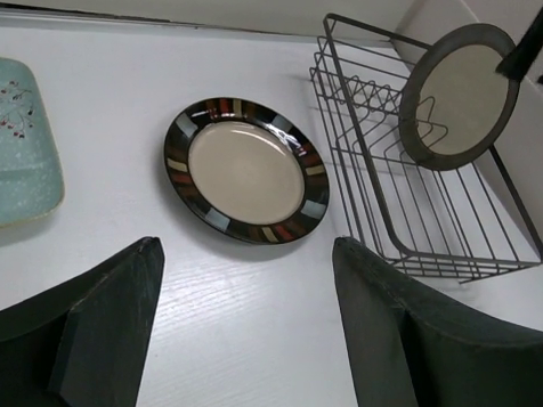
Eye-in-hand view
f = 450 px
estimated width of the plate at (245, 171): 218 mm
camera-nearest of the plate at (245, 171) and the rack at (436, 224): the plate
estimated 3D distance, the rack at (436, 224) to the plate at (245, 171): 319 mm
